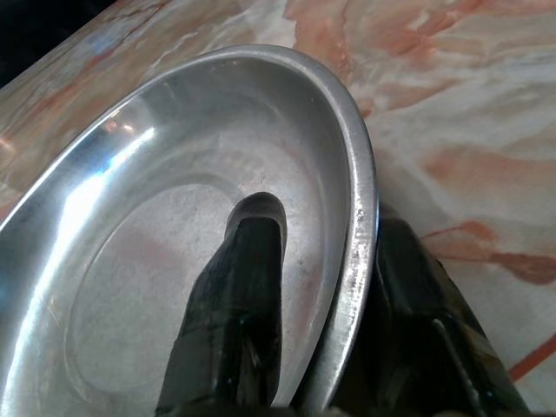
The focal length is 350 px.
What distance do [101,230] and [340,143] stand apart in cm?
15.1

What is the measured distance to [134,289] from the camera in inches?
6.12

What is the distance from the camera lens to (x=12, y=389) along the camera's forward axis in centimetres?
15.3

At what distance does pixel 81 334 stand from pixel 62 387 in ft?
0.068

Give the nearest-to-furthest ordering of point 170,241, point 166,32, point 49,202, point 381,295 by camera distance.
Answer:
point 381,295 < point 170,241 < point 49,202 < point 166,32

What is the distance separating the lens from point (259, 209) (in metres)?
0.094

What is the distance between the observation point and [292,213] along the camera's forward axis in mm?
134

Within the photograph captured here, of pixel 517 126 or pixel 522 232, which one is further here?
pixel 517 126

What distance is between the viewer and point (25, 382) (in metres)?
0.153

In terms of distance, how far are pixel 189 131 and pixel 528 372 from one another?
168 mm

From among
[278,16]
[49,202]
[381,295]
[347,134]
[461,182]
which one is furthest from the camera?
[278,16]

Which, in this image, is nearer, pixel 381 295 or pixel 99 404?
pixel 381 295

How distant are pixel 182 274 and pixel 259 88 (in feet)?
0.282

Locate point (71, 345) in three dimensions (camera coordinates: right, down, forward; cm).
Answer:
(-9.2, 6.2, 15.4)

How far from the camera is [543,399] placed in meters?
0.078

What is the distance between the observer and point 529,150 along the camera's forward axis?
11.5cm

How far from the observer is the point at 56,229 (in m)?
0.196

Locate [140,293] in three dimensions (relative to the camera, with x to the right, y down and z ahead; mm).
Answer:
(-60, 39, 152)

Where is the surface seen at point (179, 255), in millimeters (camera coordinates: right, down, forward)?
(-43, 22, 153)

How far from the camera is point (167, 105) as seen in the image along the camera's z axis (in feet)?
0.605

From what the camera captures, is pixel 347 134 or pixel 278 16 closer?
pixel 347 134

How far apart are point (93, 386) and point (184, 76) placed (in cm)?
14.1

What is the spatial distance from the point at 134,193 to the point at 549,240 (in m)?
0.186
